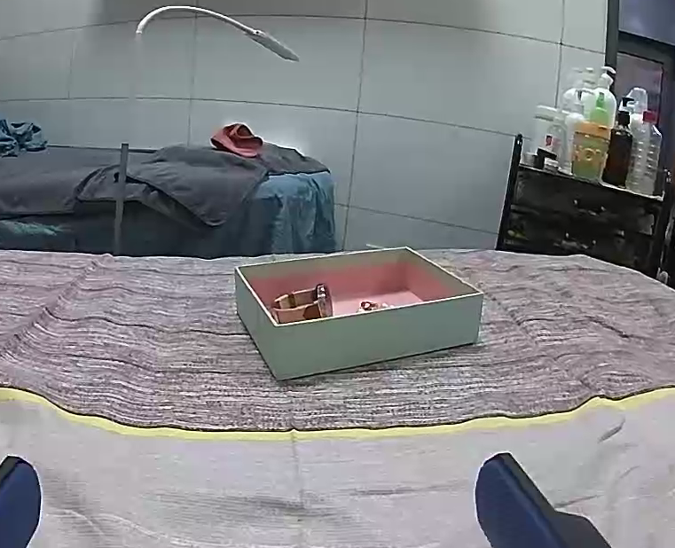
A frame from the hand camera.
deeper object, pixel column 672, row 266 vs pixel column 413, row 489 ... pixel column 672, row 266
line length pixel column 461, row 434 to pixel column 161, row 49 (inches) ... 71.0
more distant: pixel column 182, row 390 or pixel column 480, row 342 ... pixel column 480, row 342
